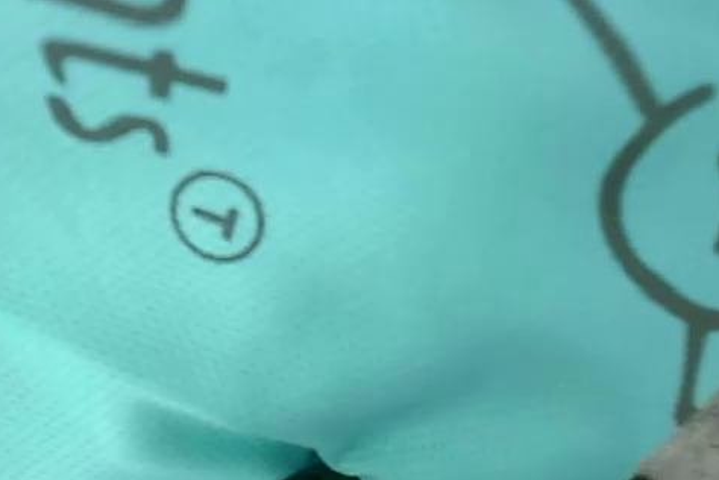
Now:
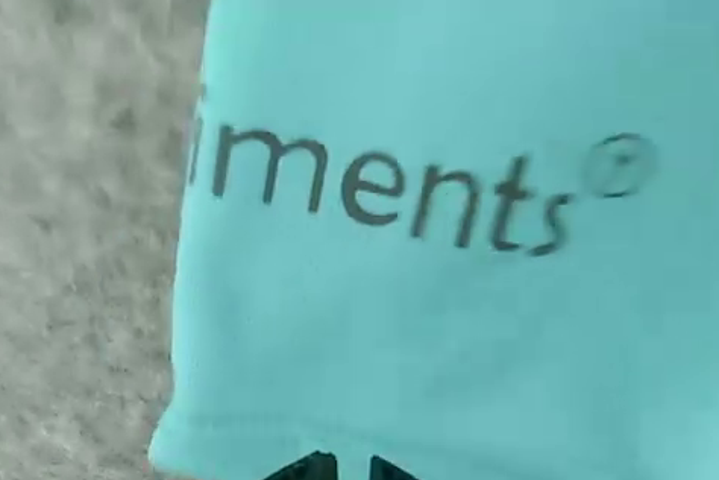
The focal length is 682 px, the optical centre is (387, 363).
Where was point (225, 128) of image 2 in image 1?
out of view
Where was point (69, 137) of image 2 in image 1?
out of view
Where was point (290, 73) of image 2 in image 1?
out of view
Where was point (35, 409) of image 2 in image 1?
out of view
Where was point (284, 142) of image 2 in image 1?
out of view
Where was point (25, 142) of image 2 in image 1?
out of view
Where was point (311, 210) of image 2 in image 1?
out of view
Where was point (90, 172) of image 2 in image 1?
out of view
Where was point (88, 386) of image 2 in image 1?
out of view
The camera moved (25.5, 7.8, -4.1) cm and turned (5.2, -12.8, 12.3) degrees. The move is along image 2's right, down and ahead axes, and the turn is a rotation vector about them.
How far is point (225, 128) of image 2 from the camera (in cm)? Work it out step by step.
In image 1: out of view, so can't triangulate
Estimated depth: about 12.3 cm
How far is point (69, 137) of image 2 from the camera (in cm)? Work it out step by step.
In image 1: out of view, so can't triangulate
Estimated depth: about 14.6 cm
